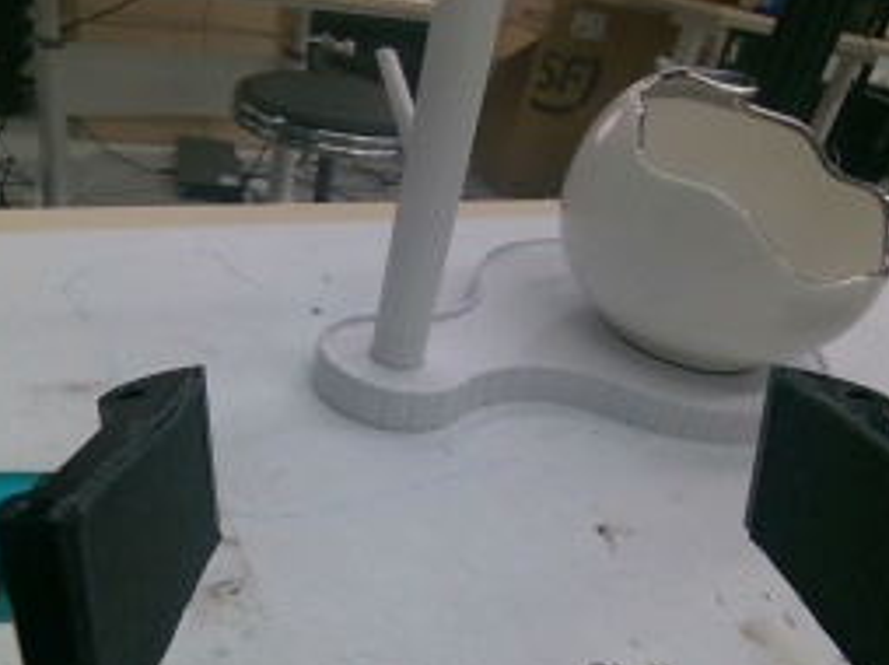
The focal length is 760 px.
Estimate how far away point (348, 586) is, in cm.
20.1
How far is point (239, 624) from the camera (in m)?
0.18
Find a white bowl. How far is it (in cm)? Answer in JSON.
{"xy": [722, 225], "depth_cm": 26.3}
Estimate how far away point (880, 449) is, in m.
0.08
